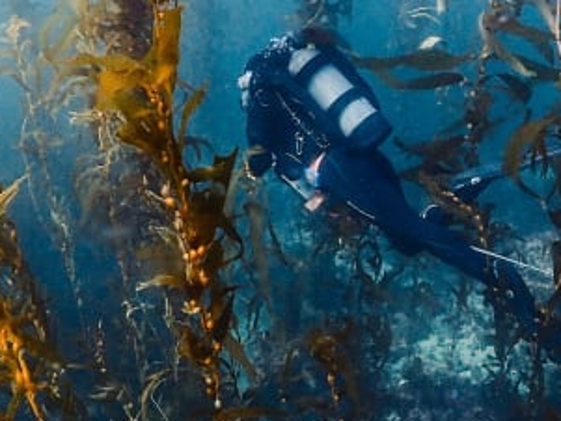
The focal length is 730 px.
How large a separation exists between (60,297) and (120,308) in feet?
5.20

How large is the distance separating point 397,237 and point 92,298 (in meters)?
4.40

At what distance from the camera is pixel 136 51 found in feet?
14.8

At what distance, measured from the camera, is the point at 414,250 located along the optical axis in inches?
195

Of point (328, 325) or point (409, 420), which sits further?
point (409, 420)

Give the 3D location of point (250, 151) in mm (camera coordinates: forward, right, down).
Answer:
(5049, -193, -408)

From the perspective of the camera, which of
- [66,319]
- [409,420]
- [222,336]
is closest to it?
[222,336]

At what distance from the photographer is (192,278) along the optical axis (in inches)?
107

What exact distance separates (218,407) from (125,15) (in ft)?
8.55

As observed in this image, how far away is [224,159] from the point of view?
2589mm

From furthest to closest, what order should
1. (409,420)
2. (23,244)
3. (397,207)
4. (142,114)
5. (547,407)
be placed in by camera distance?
(23,244)
(409,420)
(397,207)
(547,407)
(142,114)

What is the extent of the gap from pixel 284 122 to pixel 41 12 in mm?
9991

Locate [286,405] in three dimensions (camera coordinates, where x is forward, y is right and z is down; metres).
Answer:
(6.24, 0.06, 1.64)

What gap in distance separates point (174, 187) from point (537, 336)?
10.5ft

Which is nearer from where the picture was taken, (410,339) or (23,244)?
(410,339)

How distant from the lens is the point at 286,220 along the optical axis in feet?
33.0

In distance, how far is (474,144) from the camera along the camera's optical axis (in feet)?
17.1

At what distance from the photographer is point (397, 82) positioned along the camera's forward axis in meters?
4.89

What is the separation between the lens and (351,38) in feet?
49.0

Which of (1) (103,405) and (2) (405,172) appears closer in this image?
(2) (405,172)

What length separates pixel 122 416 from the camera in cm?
645

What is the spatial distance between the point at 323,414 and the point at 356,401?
0.36 metres

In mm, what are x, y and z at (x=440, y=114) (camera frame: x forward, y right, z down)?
(11919, 2699, -1612)
